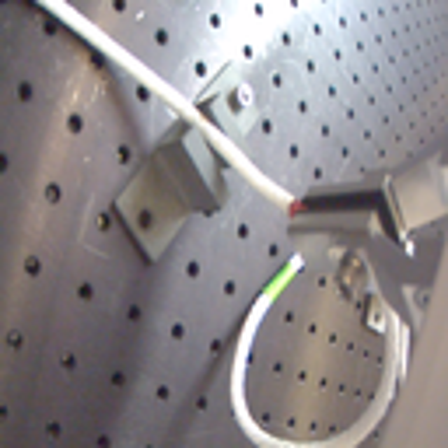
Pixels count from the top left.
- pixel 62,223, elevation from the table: 0.0 centimetres
